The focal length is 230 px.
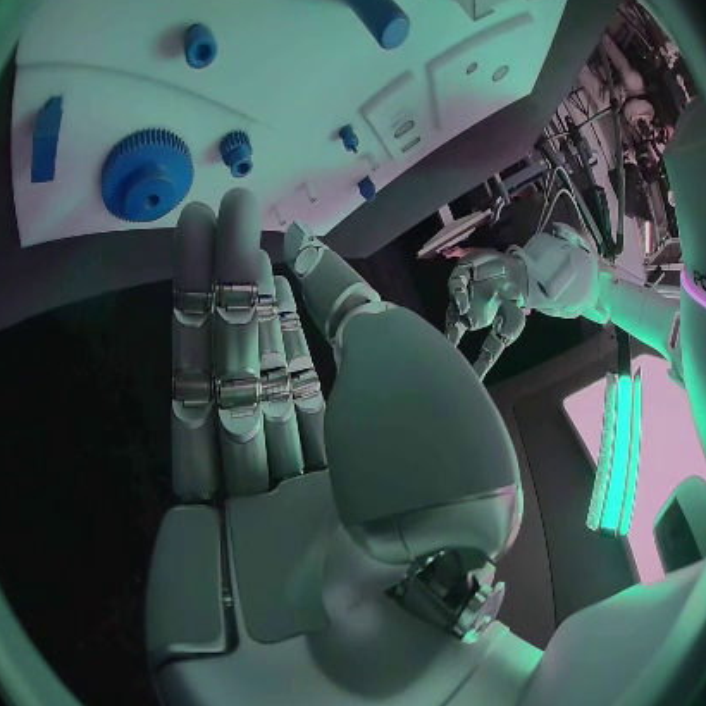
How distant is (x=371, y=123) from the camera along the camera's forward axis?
163 mm

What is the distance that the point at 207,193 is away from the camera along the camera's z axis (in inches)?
5.77

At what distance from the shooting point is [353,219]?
0.394 meters

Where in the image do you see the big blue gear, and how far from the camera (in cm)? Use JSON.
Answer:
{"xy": [148, 171], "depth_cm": 8.1}

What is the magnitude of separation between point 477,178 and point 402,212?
0.242 m

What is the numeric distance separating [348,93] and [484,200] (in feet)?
5.709

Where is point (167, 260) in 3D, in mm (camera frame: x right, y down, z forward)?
(-198, -76, 193)

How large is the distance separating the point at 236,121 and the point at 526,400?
3039 millimetres

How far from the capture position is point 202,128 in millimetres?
95

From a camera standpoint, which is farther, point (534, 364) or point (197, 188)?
point (534, 364)

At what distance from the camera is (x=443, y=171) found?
14.22 inches

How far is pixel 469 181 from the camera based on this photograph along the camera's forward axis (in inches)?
19.16

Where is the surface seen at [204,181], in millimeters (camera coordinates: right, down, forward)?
(-112, -102, 134)

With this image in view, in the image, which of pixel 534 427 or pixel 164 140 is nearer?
pixel 164 140

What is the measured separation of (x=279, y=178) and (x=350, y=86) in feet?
0.306

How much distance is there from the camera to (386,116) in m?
0.161

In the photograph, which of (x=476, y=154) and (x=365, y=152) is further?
(x=476, y=154)

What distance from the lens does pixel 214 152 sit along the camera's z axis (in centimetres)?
11.7
